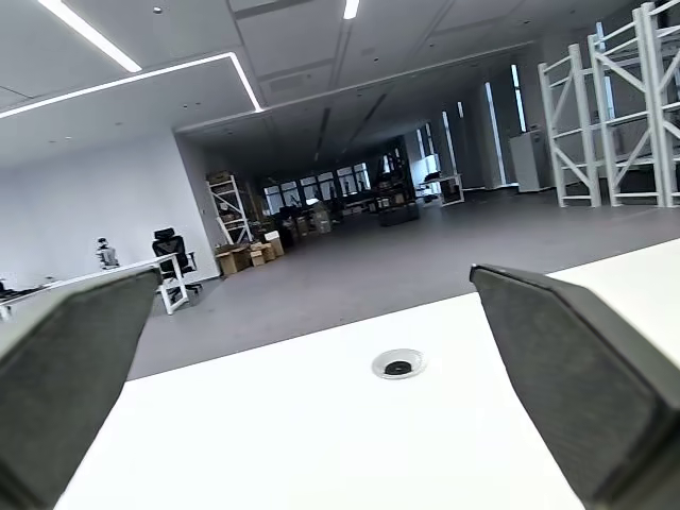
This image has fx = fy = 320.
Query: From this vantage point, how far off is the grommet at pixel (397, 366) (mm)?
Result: 391 mm
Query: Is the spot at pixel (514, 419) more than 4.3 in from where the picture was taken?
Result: Yep
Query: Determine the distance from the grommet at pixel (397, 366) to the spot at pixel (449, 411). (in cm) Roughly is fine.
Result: 11 cm
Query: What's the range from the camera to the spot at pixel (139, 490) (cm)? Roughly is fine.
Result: 28 cm
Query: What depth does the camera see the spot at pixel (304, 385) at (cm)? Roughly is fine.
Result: 40 cm
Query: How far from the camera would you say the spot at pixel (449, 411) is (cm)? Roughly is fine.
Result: 29 cm
